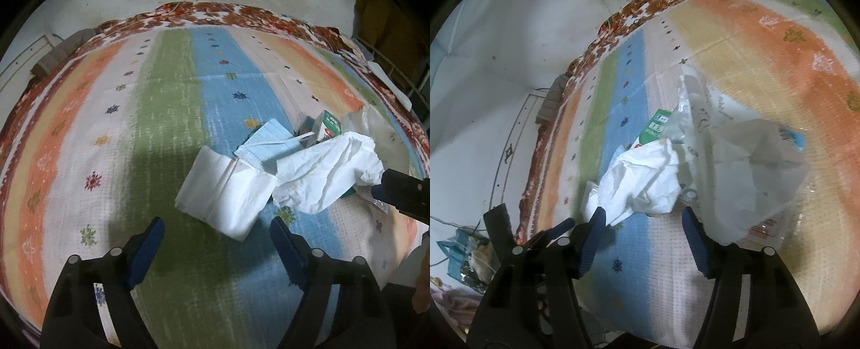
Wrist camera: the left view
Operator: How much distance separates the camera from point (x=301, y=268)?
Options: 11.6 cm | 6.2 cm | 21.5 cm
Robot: 6.2 cm
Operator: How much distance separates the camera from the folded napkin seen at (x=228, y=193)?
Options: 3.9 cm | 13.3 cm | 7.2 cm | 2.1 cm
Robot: 13.3 cm
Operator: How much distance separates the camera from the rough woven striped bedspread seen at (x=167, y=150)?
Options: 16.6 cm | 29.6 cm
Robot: 16.6 cm
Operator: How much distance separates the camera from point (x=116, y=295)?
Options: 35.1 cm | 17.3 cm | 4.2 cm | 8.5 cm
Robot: 4.2 cm
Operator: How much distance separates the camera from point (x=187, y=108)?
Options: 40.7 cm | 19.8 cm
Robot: 19.8 cm
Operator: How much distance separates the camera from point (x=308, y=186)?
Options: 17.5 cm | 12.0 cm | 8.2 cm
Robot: 12.0 cm
